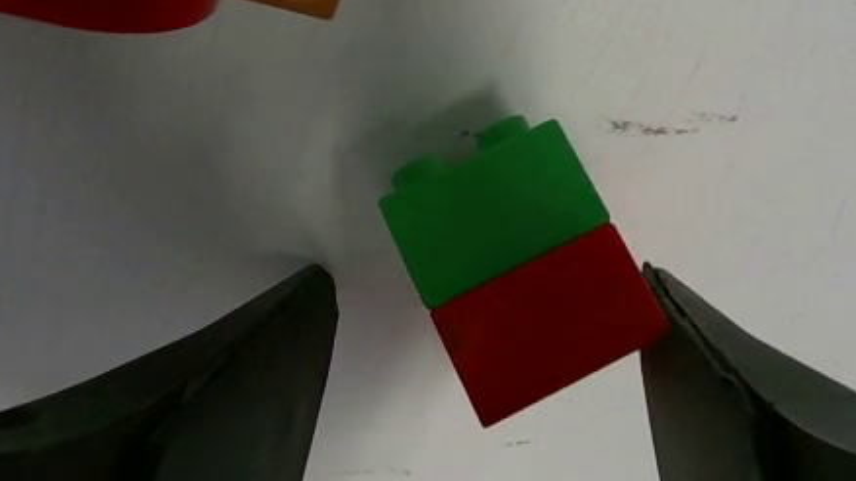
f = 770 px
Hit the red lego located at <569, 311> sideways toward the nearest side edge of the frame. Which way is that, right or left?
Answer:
right
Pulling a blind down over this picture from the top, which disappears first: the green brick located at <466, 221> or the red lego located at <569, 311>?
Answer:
the green brick
